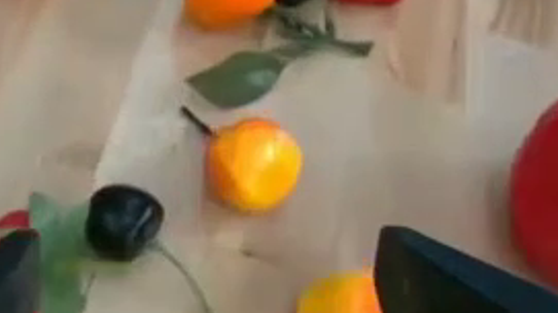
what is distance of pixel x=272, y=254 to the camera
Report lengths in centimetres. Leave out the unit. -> 23.2
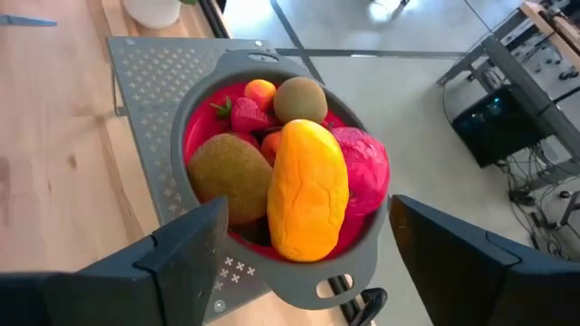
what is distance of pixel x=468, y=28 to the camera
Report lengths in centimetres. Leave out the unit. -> 352.3
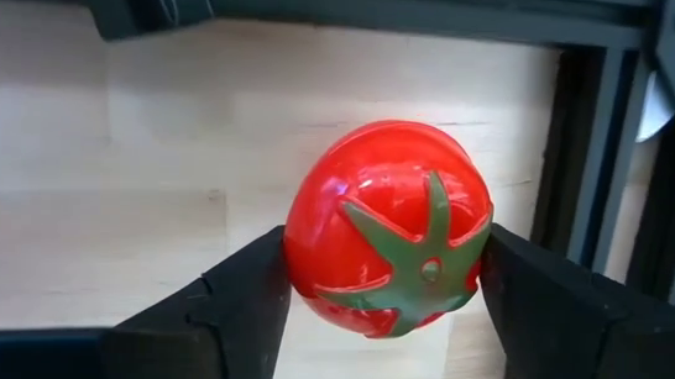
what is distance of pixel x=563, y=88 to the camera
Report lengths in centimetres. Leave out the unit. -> 14.0
